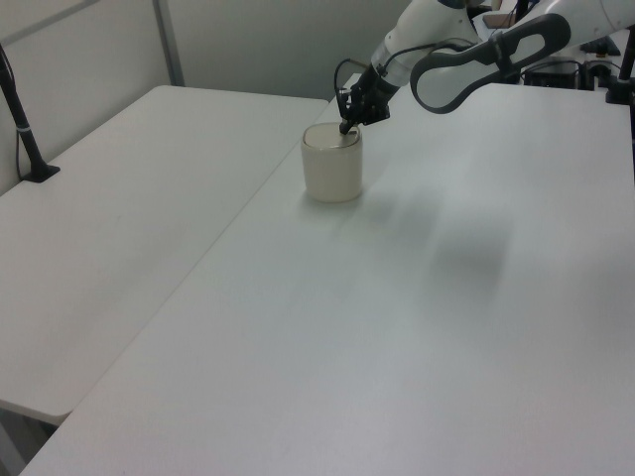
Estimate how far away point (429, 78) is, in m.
0.983
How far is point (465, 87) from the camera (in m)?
0.974
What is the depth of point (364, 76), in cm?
115.7
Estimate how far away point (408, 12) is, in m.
1.039
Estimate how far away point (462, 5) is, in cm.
101.8
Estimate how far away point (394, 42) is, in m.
1.075
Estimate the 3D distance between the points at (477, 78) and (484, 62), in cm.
2.7
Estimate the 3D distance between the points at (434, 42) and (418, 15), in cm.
5.4
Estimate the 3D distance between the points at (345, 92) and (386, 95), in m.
0.085
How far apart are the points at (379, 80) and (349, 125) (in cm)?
14.8
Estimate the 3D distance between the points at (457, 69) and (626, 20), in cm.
24.5
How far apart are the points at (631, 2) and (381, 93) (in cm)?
44.2
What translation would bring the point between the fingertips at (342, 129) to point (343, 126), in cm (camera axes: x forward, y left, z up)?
-1.8, -0.1, 0.3
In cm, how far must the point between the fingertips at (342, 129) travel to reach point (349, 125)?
2.8
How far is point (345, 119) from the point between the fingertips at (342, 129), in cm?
3.9
